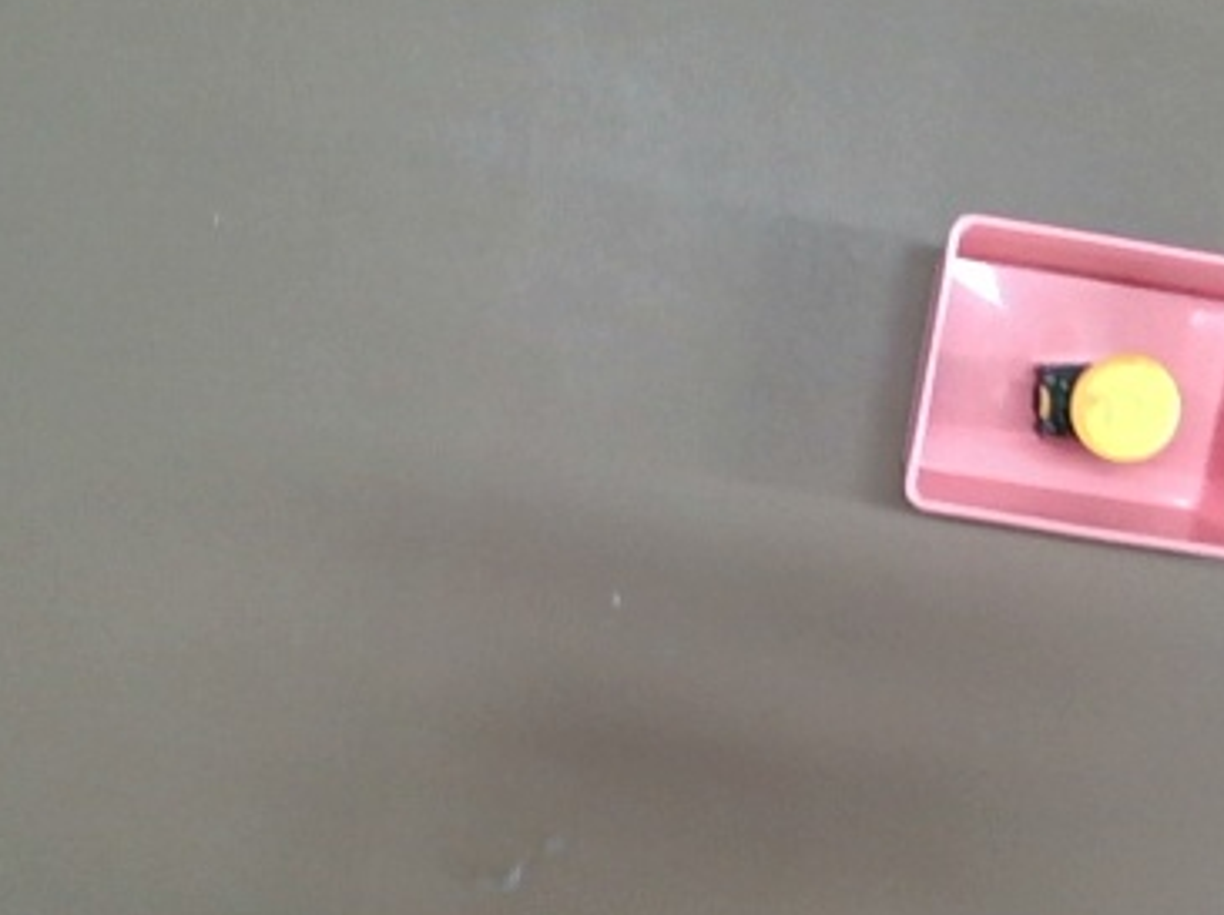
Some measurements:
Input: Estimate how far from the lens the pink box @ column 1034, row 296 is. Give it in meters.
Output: ~0.536 meters
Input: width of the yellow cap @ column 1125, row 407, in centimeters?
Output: ~3.6 centimeters
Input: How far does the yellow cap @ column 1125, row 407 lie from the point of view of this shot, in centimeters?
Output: ~44.4 centimeters
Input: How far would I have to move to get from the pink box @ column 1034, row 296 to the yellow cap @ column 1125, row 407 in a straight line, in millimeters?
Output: ~106 millimeters
